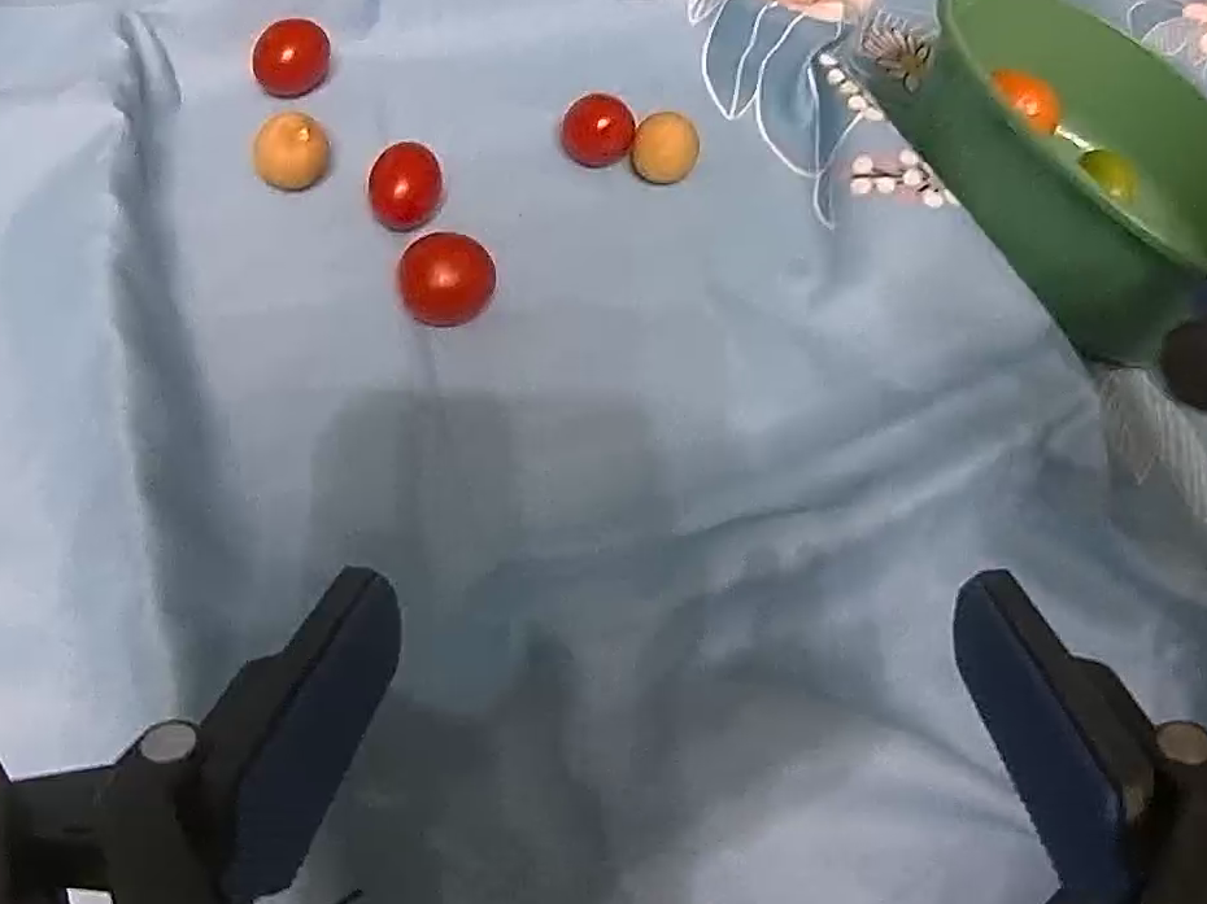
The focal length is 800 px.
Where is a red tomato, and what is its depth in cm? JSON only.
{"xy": [441, 276], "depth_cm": 21.9}
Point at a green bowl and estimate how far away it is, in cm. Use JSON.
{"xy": [1112, 271], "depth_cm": 25.0}
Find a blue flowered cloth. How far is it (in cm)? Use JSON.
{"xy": [24, 411], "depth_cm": 16.9}
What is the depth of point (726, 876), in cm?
15.5
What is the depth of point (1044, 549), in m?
0.234
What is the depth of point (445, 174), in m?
0.267
